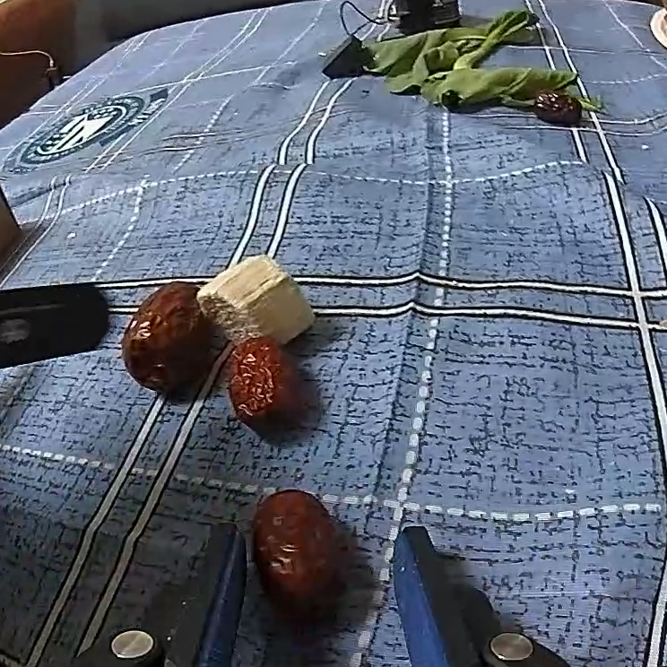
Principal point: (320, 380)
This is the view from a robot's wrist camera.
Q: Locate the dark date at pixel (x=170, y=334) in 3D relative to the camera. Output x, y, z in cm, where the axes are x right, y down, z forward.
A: (-4.5, -2.0, 16.8)
